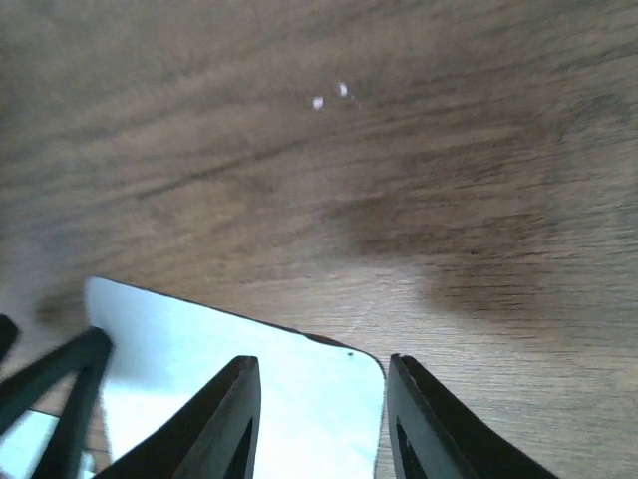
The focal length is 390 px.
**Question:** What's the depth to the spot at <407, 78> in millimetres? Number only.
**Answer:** 98

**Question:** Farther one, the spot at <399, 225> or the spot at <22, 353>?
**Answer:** spot at <22, 353>

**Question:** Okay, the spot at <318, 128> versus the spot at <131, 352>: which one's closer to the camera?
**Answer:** spot at <318, 128>

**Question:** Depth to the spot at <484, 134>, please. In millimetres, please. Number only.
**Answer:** 95

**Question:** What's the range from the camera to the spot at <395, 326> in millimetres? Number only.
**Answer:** 118

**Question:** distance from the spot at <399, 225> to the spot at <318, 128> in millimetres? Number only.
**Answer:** 36

